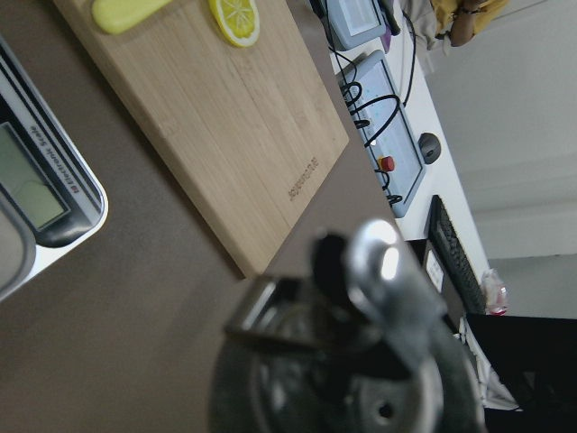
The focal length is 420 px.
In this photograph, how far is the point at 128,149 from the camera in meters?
0.289

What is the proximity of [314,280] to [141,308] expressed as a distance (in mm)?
141

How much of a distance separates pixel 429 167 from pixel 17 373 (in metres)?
1.037

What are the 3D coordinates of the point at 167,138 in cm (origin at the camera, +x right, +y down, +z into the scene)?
(-8.7, -5.4, 29.6)

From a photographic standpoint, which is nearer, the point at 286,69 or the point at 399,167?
the point at 286,69

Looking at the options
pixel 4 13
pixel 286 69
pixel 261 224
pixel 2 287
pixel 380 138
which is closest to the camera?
pixel 2 287

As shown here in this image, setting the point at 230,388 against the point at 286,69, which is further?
the point at 286,69

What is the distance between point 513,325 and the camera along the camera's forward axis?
708mm

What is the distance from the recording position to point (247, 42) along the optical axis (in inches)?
14.55

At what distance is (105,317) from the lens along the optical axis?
0.260 metres

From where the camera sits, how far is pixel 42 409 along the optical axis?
0.742ft

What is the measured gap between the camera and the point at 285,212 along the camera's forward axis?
15.39 inches

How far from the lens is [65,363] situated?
0.783 ft

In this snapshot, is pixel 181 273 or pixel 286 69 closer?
pixel 181 273

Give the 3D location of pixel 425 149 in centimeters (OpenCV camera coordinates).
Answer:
(33.9, -16.4, 103.5)

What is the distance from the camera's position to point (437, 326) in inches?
7.94

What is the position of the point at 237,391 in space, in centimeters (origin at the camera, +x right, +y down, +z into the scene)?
(-2.4, 8.1, 19.1)

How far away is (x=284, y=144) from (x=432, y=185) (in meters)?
0.782

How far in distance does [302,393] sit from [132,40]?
248 millimetres

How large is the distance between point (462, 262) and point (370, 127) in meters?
0.557

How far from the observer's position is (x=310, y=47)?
0.483 metres

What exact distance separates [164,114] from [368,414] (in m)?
0.233

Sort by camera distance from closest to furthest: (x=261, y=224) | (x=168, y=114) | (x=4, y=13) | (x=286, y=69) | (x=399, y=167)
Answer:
1. (x=4, y=13)
2. (x=168, y=114)
3. (x=261, y=224)
4. (x=286, y=69)
5. (x=399, y=167)
